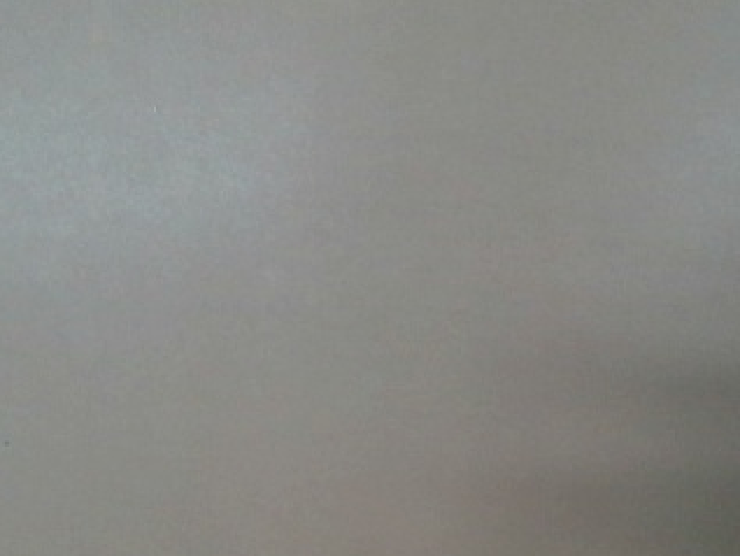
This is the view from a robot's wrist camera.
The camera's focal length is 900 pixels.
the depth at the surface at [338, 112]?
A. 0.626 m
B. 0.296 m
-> A. 0.626 m
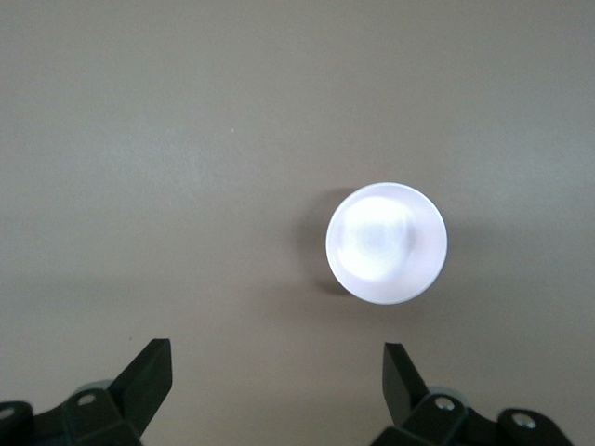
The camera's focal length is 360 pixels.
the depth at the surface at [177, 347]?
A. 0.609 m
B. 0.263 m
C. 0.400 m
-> C. 0.400 m
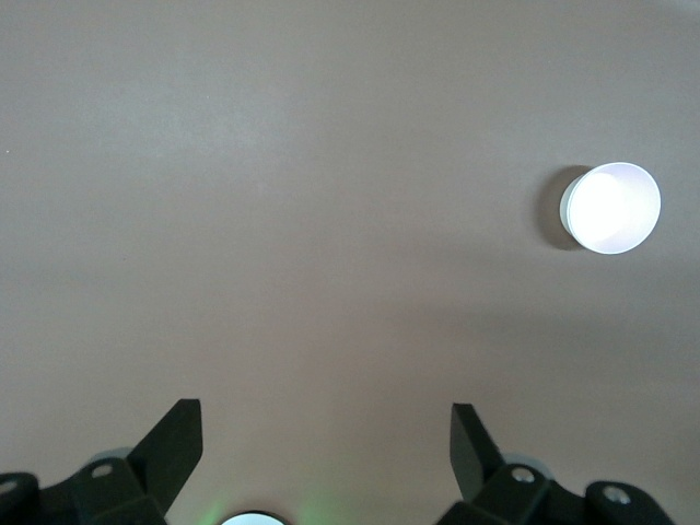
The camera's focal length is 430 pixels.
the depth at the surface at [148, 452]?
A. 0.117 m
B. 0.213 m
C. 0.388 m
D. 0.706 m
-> A. 0.117 m
